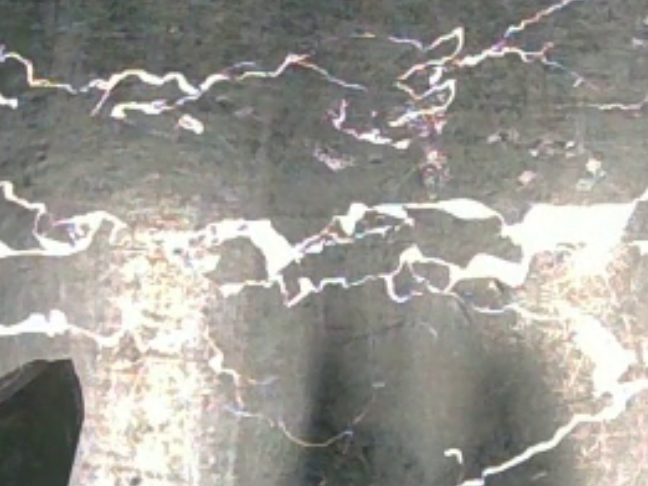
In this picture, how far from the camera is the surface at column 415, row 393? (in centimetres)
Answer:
26.1 cm
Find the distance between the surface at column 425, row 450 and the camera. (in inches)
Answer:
10.2 in
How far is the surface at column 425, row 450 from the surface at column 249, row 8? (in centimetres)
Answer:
11.8 cm
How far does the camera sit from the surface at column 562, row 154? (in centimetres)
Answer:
26.2 cm
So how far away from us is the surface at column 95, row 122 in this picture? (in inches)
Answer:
10.7 in
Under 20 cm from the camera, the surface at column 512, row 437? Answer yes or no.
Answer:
No
